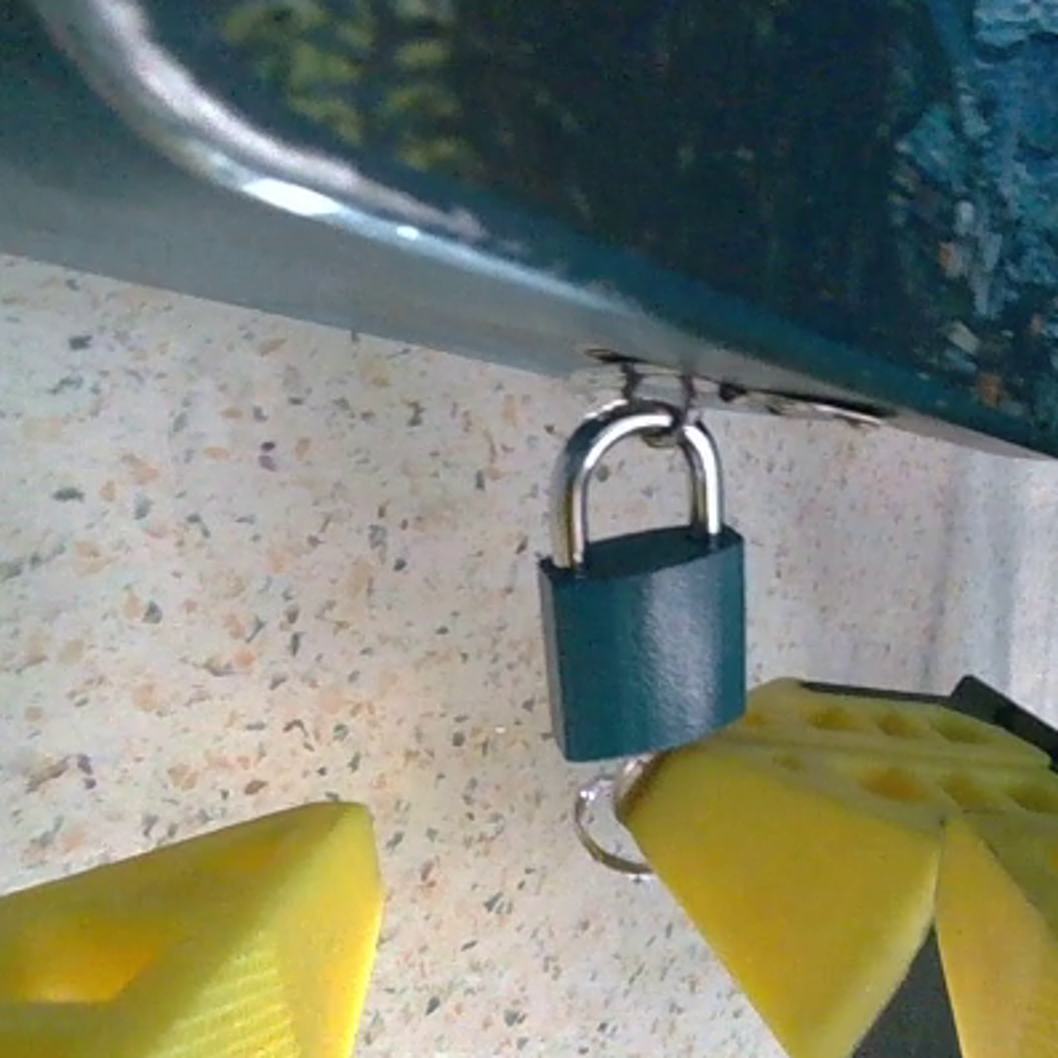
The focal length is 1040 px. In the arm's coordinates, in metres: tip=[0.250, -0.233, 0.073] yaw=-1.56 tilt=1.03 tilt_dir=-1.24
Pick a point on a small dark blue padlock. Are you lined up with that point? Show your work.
Small dark blue padlock: pixel (643, 635)
Where the gripper would land if lowered vertically: (229, 701)
Offset right in the image ≈ 0.023 m
Offset up in the image ≈ 0.012 m
Image right, in the arm's axes = (cos(yaw), sin(yaw)) = (cos(-1.56), sin(-1.56)) = (0.011, -1.000)
Image up, in the arm's axes = (-sin(yaw), cos(yaw)) = (1.000, 0.011)
Move = offset right × image right + offset up × image up = 0.023 × (0.011, -1.000) + 0.012 × (1.000, 0.011) = (0.012, -0.023) m
Target = tip + move = (0.250, -0.233) + (0.012, -0.023) = (0.262, -0.256) m
Length of the move = √(0.012² + (-0.023)²) = 0.026 m
Lined up (within 0.02 m)? 0.026 ≥ 0.02, so no
